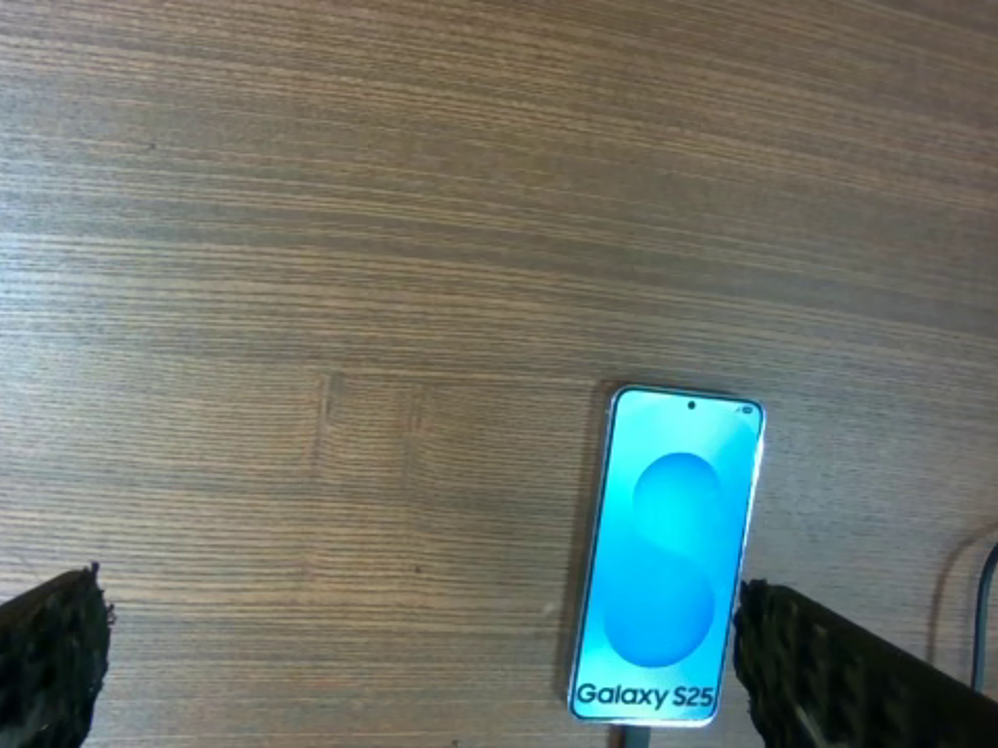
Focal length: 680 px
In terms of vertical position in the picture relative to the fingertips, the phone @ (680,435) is further up.
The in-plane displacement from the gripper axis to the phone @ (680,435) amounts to 10 cm to the right and 8 cm down.
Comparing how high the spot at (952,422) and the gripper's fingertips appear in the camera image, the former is higher.
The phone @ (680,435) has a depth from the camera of 28 cm.
